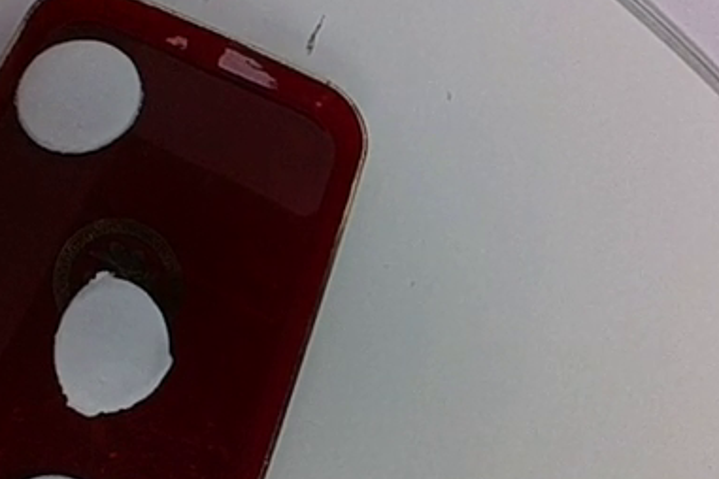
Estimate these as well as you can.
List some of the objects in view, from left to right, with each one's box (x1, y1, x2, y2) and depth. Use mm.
white round disc: [15, 40, 143, 155], 267 mm
white round disc: [55, 273, 172, 417], 255 mm

